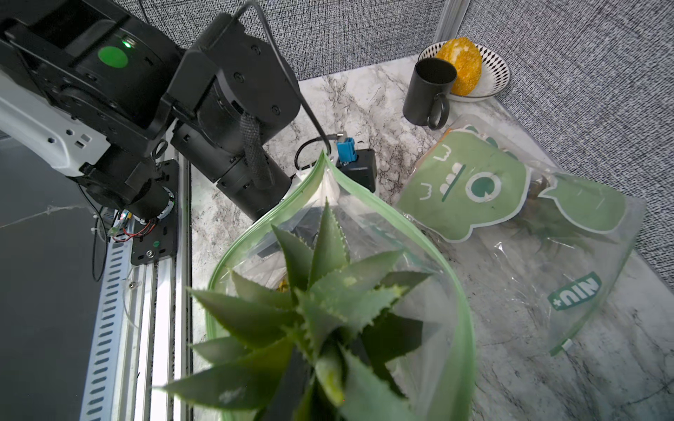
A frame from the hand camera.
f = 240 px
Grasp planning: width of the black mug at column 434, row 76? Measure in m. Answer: about 0.077 meters
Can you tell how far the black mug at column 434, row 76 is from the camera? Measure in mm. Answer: about 493 millimeters
